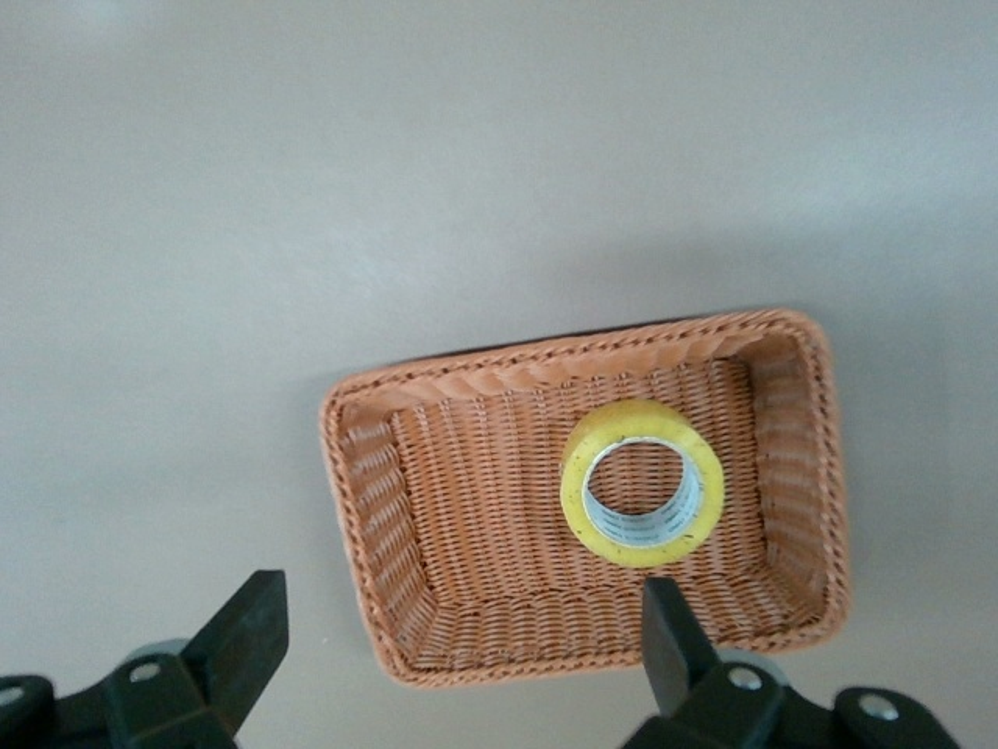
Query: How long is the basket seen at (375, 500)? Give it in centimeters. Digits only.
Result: 34.7
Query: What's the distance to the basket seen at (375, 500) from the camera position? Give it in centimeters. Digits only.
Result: 45.3
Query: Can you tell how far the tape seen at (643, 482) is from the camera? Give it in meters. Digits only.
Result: 0.477
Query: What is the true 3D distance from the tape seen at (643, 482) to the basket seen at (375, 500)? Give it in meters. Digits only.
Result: 0.208
